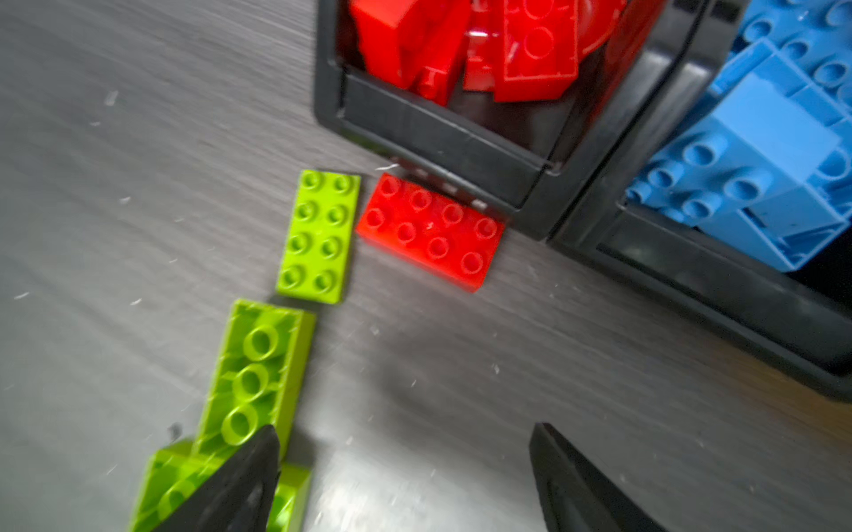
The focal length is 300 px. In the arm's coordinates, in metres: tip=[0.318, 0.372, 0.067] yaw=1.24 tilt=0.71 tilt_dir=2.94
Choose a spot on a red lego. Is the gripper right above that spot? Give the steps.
Red lego: at (412, 222)
Where the gripper would land: (418, 405)
Error right in the picture ≈ 0.000 m
Error up in the picture ≈ 0.079 m
Picture right, in the arm's axes = (cos(yaw), sin(yaw)) = (cos(1.24), sin(1.24)) = (0.325, 0.946)
Picture up, in the arm's axes = (-sin(yaw), cos(yaw)) = (-0.946, 0.325)
Move = error right * picture right + error up * picture up = 0.000 * (0.325, 0.946) + 0.079 * (-0.946, 0.325) = (-0.075, 0.026) m
Goal = tip + move = (0.318, 0.372) + (-0.075, 0.026) = (0.243, 0.398) m
Length of the move = sqrt((-0.075)^2 + 0.026^2) = 0.079 m
Lined up (within 0.02 m)? 0.079 >= 0.02, so no
